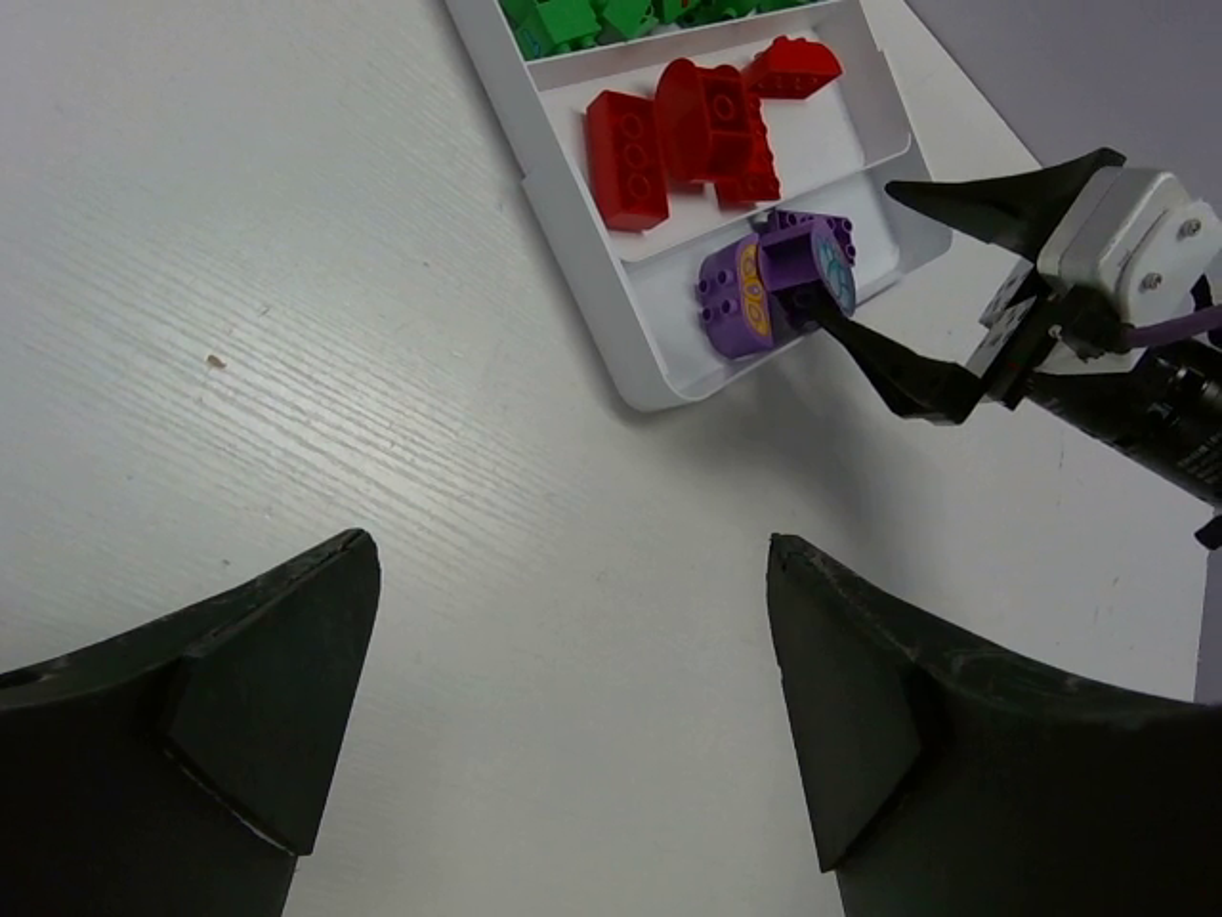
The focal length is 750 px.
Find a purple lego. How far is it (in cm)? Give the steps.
Location: (736, 319)
Edge pixels: (699, 302), (767, 292)
Size in pixels = √((767 - 699)² + (302 - 292)²) = 69 px
Real size ≈ 3.8 cm
Distance = focal length · real size / size in pixels = 750 · 3.8 / 69 = 41.3 cm
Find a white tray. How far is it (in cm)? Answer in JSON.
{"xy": [842, 142], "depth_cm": 49.8}
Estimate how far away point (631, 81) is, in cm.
41.1
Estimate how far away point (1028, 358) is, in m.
0.307
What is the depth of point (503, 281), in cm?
36.6
